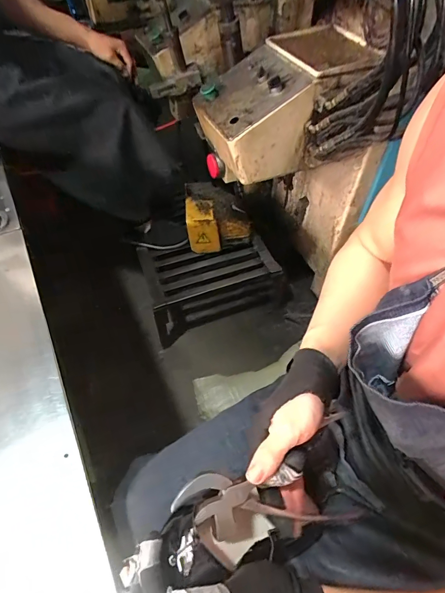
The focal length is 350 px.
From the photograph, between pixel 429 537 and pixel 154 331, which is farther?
pixel 154 331

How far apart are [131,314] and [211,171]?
2.015 feet

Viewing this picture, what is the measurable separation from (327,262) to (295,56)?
67.2cm

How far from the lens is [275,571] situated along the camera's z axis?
0.287 m

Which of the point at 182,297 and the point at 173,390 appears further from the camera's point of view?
the point at 173,390

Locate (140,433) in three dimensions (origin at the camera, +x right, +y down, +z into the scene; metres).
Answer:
(-0.288, 0.479, 1.216)

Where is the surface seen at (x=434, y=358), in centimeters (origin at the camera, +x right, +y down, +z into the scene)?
(17.2, 5.0, 28.3)

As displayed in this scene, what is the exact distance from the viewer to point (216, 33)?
45.63 inches

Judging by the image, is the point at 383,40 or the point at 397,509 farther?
the point at 383,40

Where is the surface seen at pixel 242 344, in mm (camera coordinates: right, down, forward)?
(82, 195, 1404)

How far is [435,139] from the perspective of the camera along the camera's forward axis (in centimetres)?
26.0

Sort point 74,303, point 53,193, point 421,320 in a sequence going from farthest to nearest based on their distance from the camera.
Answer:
point 74,303 → point 53,193 → point 421,320

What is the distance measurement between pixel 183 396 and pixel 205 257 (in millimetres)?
532

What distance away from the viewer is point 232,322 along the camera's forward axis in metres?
1.415

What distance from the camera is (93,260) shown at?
4.045 feet

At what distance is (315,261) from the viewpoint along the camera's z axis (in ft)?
4.478

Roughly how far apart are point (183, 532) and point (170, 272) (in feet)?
3.242

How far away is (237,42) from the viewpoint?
99.9cm

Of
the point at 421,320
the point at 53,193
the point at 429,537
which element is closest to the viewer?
the point at 421,320

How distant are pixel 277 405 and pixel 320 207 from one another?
3.377 ft

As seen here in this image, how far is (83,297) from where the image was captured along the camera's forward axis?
1246 millimetres

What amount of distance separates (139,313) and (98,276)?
201 millimetres

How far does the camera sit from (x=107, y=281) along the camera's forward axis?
4.190 feet
